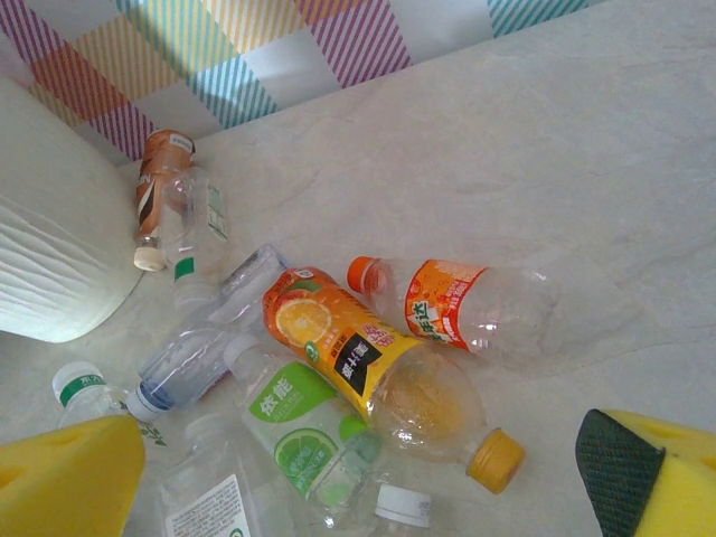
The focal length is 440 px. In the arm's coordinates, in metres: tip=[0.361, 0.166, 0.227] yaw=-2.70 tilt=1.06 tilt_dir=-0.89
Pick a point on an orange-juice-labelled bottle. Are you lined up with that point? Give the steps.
Orange-juice-labelled bottle: pixel (404, 386)
Spot straight below the gripper: (503, 502)
Error right in the picture ≈ -0.038 m
Error up in the picture ≈ 0.059 m
Picture right, in the arm's axes = (cos(yaw), sin(yaw)) = (cos(-2.70), sin(-2.70)) = (-0.904, -0.427)
Picture up, in the arm's axes = (-sin(yaw), cos(yaw)) = (0.427, -0.904)
Move = error right * picture right + error up * picture up = -0.038 * (-0.904, -0.427) + 0.059 * (0.427, -0.904) = (0.060, -0.037) m
New position = tip + move = (0.361, 0.166) + (0.060, -0.037) = (0.421, 0.129) m
Distance to move = sqrt(0.060^2 + (-0.037)^2) = 0.070 m
Lined up (within 0.02 m)? 0.070 >= 0.02, so no
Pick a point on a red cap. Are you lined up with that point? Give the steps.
Red cap: pixel (356, 271)
Spot straight below the gripper: (503, 502)
Error right in the picture ≈ -0.079 m
Error up in the picture ≈ 0.161 m
Picture right, in the arm's axes = (cos(yaw), sin(yaw)) = (cos(-2.70), sin(-2.70)) = (-0.904, -0.427)
Picture up, in the arm's axes = (-sin(yaw), cos(yaw)) = (0.427, -0.904)
Move = error right * picture right + error up * picture up = -0.079 * (-0.904, -0.427) + 0.161 * (0.427, -0.904) = (0.140, -0.112) m
New position = tip + move = (0.361, 0.166) + (0.140, -0.112) = (0.501, 0.054) m
Distance to move = sqrt(0.140^2 + (-0.112)^2) = 0.179 m
Lined up (within 0.02 m)? 0.179 >= 0.02, so no
